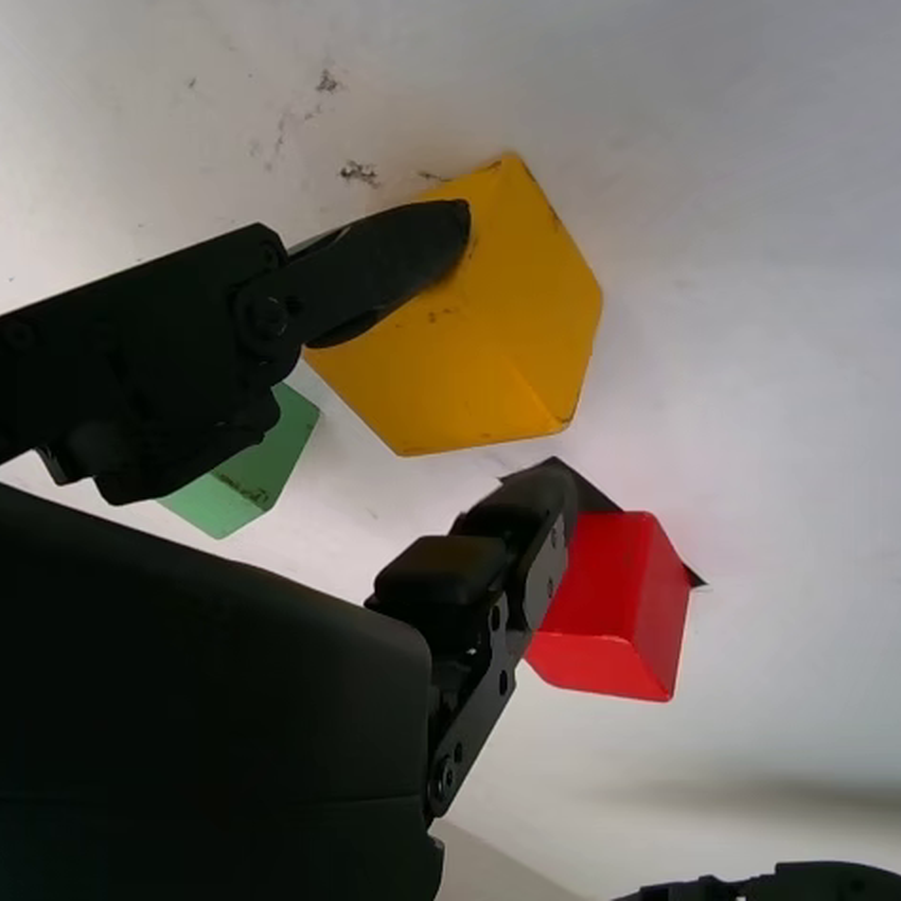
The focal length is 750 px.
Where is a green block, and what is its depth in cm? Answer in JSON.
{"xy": [241, 481], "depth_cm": 25.0}
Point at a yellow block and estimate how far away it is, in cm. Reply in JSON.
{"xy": [476, 343], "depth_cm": 14.6}
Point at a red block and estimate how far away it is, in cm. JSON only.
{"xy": [614, 606], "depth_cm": 23.5}
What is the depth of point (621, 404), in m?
0.22
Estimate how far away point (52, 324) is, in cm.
7.9
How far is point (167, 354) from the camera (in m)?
0.09
